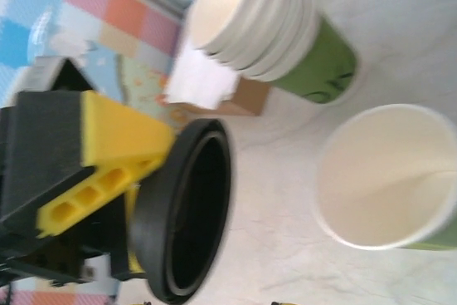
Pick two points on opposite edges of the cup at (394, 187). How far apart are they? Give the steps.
Physical size ≈ 8.3 cm
Opposite edges: (394, 105), (394, 247)
Apparent size = 247 − 105 = 142 px
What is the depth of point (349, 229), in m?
0.208
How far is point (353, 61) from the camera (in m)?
0.322
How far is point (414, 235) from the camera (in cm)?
16.8
